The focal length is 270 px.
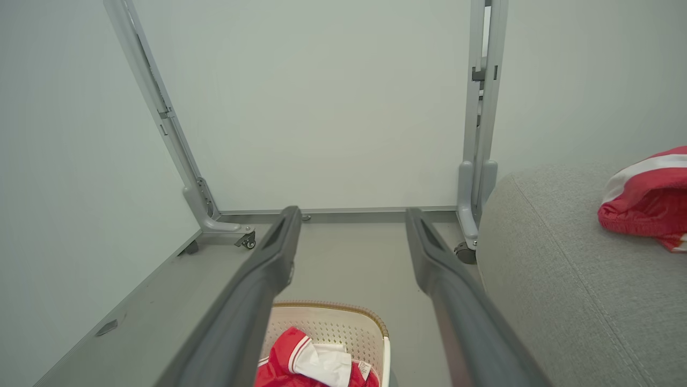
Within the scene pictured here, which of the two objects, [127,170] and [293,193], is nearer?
[127,170]

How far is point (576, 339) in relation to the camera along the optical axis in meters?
0.250

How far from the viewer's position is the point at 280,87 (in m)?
0.794

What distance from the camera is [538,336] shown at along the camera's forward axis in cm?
30.1

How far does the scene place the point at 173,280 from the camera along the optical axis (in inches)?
34.45

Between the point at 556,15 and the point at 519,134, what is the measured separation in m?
0.285

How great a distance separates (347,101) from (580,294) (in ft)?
2.219

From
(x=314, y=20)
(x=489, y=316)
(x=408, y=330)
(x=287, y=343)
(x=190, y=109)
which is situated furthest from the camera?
(x=190, y=109)

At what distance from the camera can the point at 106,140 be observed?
2.154ft

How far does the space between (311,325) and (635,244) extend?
1.678 feet

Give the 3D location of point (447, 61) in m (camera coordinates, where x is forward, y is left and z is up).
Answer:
(0.680, -0.273, 0.343)

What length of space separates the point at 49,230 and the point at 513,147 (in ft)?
3.823

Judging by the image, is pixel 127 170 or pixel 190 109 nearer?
pixel 127 170

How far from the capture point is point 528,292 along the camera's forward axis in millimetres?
334

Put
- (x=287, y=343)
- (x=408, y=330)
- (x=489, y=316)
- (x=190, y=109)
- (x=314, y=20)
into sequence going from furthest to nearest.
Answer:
(x=190, y=109) → (x=314, y=20) → (x=408, y=330) → (x=287, y=343) → (x=489, y=316)

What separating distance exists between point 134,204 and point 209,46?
20.08 inches

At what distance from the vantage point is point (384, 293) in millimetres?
695

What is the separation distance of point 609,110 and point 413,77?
1.679 ft

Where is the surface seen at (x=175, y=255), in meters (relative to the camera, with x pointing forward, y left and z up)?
(0.858, 0.555, -0.208)

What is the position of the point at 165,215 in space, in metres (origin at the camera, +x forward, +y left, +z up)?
(0.824, 0.563, -0.073)

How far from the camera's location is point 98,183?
63.7 centimetres

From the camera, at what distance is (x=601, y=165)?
419mm

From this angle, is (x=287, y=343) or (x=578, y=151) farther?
(x=578, y=151)
